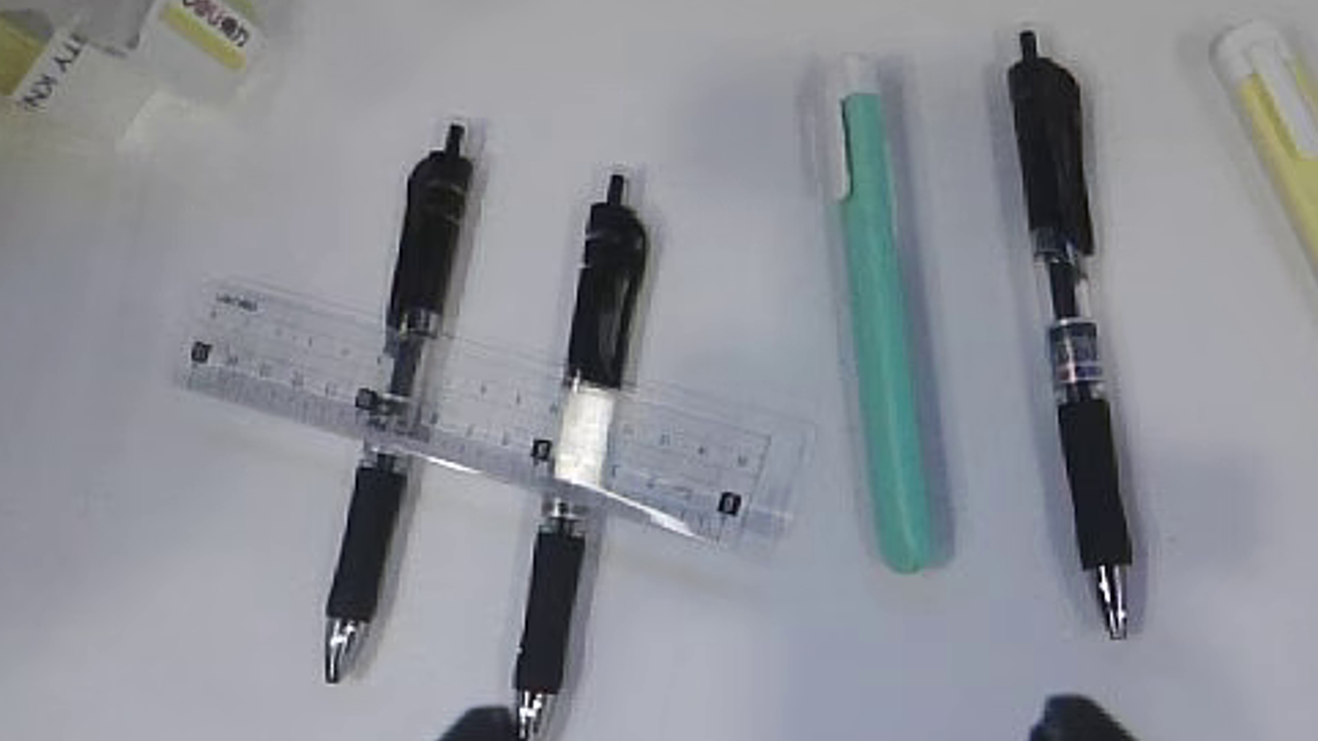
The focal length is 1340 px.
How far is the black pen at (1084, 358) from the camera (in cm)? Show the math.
Physical size ~ 14.5 cm
Edges: (1037, 44), (1126, 633)
Size in the image = sqrt((1126 - 1037)**2 + (633 - 44)**2) = 596 px
Depth = focal length * physical size / size in the image = 1340 * 14.5 / 596 = 32.6 cm
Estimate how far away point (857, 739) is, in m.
0.31
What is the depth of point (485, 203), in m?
0.36
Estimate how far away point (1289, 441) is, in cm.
30.3
